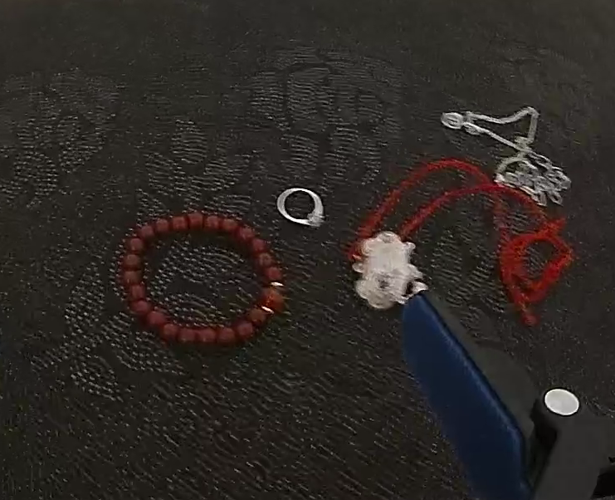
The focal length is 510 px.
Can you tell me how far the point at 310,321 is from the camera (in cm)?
21.5

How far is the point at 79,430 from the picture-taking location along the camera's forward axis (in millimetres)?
177

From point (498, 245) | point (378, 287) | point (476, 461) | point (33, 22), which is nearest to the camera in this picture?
point (476, 461)

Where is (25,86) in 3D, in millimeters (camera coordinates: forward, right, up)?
(248, -160, 91)

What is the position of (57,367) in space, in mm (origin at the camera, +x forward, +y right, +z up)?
(187, -98, -52)

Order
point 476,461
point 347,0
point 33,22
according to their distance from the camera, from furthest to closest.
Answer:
point 347,0 → point 33,22 → point 476,461

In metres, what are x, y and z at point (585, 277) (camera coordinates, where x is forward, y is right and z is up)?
(0.245, 0.150, -0.021)

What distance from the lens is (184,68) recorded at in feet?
0.888

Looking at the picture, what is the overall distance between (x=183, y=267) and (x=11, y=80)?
0.162m

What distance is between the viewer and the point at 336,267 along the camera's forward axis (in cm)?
22.8

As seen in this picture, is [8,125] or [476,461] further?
[8,125]

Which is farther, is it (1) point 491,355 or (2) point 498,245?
(2) point 498,245

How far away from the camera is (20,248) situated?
0.206 m

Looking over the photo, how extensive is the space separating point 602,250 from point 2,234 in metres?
0.313

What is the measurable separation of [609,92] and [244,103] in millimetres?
274

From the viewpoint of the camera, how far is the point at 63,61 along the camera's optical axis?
0.857 feet

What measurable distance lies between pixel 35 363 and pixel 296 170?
0.494ft

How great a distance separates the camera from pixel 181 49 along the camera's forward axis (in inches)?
10.92

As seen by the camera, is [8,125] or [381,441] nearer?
[381,441]

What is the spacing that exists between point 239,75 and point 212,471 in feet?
0.674

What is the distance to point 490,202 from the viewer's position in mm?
257

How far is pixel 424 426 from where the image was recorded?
0.201 m

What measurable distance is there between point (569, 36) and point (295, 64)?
0.239 m
